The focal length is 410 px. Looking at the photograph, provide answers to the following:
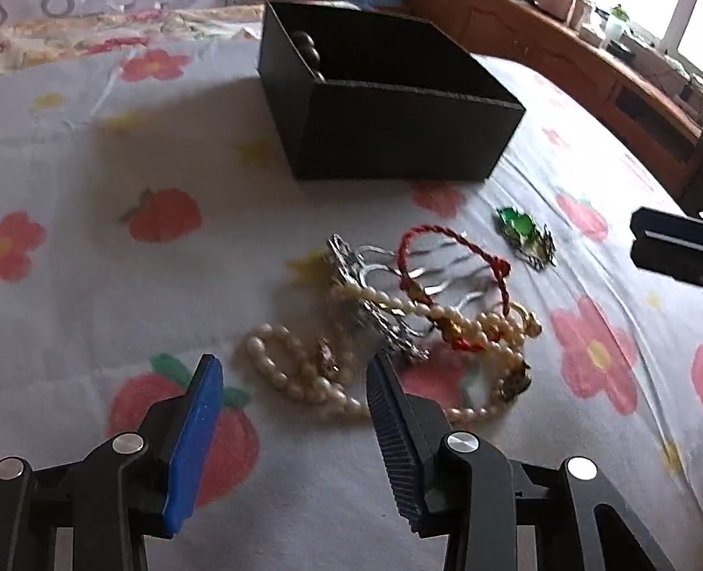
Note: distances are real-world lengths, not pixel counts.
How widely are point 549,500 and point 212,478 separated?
94 millimetres

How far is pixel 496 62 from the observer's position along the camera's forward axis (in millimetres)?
421

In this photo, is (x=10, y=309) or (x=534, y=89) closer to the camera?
(x=10, y=309)

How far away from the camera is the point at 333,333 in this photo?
0.506 feet

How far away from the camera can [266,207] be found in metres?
0.185

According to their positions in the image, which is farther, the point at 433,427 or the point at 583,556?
the point at 433,427

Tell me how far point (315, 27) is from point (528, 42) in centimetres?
141.9

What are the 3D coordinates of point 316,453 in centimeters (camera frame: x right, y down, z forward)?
(-1.0, 5.5, 12.6)

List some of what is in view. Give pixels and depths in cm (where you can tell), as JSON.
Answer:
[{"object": "green brooch", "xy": [525, 231], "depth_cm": 21.7}, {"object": "pearl necklace", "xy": [297, 376]}, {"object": "red cord bracelet", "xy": [458, 248]}, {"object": "wooden cabinet", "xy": [565, 33], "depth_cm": 110.2}]

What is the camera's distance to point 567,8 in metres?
1.232

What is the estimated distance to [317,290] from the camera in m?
0.165

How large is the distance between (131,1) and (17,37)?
0.948m

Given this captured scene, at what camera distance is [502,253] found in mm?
208

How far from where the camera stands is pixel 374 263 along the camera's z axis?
181 millimetres

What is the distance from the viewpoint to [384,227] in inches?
7.73

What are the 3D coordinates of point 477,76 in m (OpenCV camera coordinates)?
(0.084, -0.130, 0.230)

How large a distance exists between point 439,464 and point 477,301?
0.118 metres
